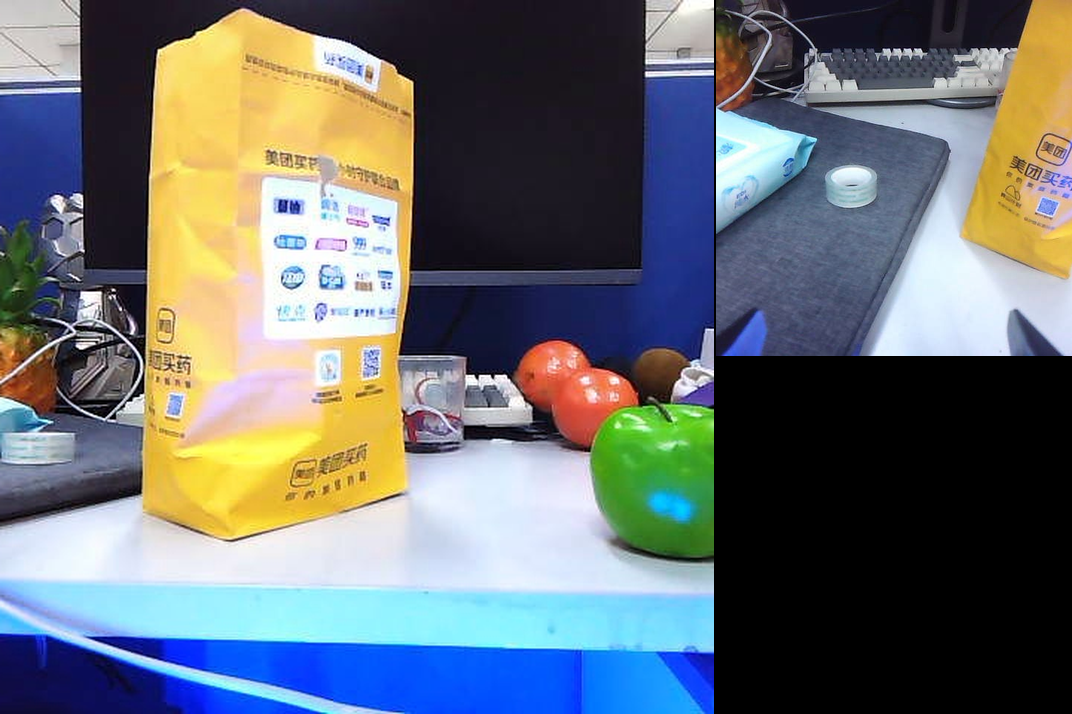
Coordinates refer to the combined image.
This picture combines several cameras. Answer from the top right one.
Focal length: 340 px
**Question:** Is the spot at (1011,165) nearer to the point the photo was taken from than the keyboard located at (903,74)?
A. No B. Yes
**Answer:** B

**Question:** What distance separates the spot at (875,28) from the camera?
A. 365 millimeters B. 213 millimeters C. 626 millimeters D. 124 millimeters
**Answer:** C

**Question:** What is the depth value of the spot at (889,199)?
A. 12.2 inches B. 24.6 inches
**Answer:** A

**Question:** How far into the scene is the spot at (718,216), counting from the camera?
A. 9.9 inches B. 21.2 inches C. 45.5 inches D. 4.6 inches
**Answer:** A

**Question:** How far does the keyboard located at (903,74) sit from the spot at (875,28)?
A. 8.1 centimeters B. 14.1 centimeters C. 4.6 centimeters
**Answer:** B

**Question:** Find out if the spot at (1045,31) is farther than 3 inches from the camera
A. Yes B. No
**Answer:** A

